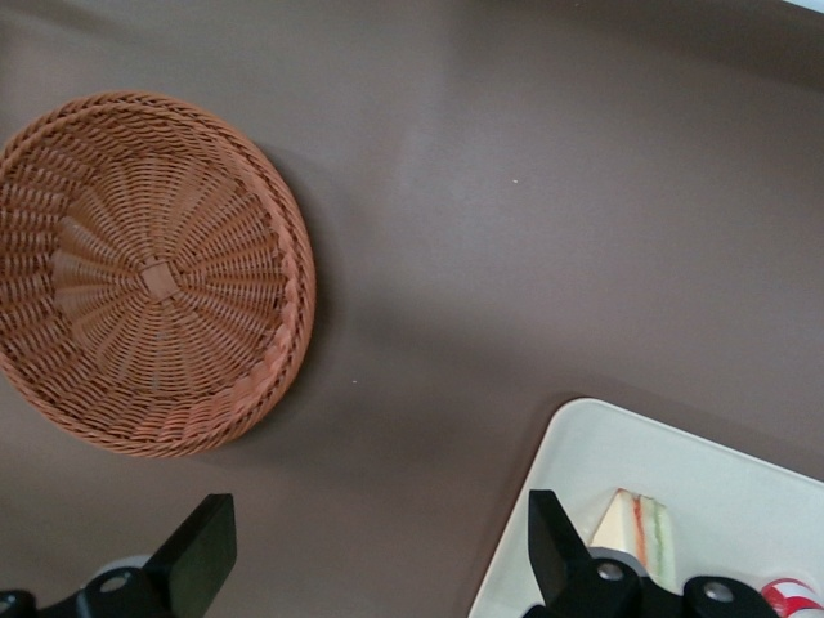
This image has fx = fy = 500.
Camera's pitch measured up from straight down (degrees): 9
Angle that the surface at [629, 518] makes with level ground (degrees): 3
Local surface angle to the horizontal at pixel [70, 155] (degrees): 59
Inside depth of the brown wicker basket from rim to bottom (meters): 0.046
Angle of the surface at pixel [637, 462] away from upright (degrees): 90
